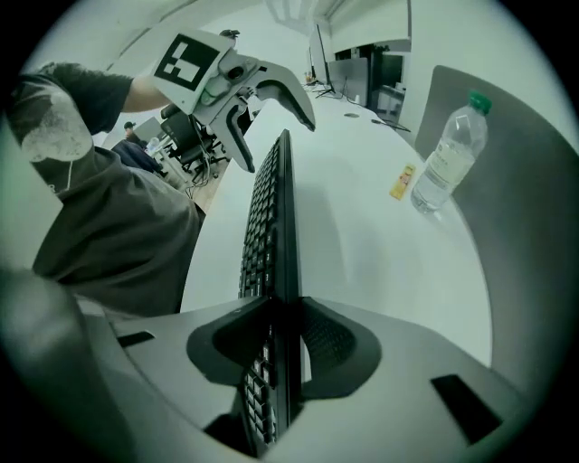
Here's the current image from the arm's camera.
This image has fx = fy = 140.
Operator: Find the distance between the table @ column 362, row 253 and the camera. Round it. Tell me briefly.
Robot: The depth is 20 cm.
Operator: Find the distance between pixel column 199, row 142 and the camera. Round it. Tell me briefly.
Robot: The depth is 149 cm.
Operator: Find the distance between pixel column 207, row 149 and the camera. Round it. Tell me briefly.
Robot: The depth is 166 cm.
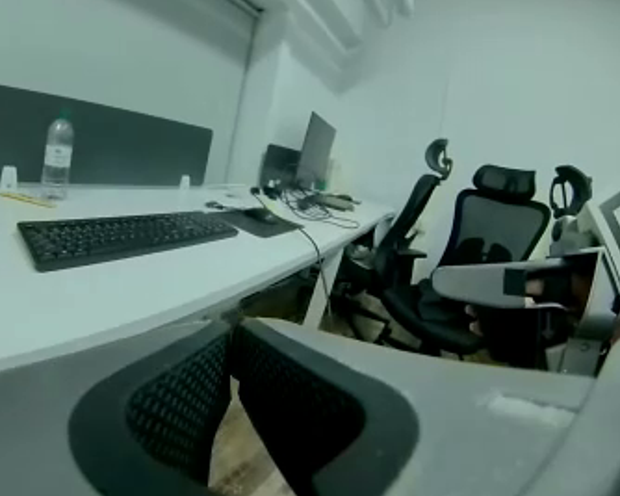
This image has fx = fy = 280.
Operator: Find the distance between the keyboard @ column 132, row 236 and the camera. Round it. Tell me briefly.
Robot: The depth is 43 cm.
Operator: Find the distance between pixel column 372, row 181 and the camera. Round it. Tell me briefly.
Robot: The depth is 223 cm.
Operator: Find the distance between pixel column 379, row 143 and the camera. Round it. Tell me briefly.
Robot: The depth is 215 cm.
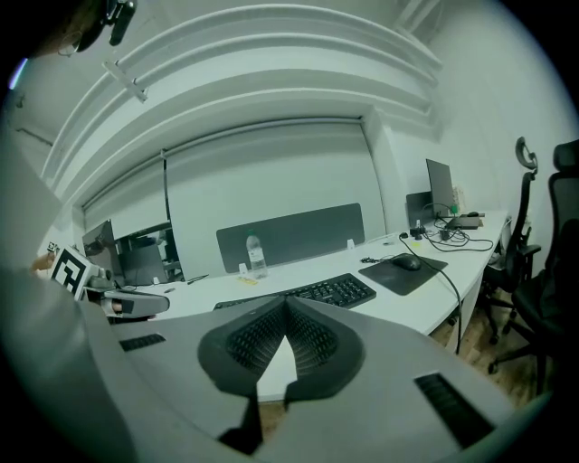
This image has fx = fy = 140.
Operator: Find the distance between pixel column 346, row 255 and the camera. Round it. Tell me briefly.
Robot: The depth is 65 cm.
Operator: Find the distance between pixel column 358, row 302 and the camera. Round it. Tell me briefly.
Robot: The depth is 29 cm.
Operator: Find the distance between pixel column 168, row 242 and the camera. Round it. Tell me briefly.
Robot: The depth is 89 cm.
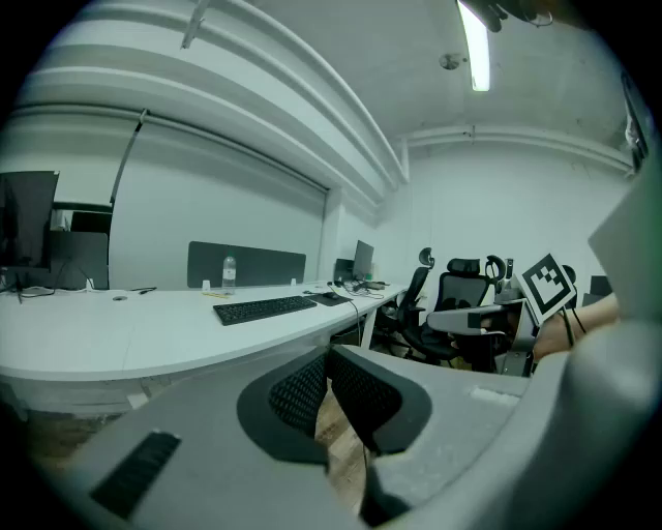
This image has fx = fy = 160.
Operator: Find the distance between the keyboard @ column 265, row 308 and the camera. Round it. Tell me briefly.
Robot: The depth is 58 cm.
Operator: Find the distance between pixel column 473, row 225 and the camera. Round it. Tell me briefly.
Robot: The depth is 163 cm.
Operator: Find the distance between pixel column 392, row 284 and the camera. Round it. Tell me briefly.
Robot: The depth is 201 cm.
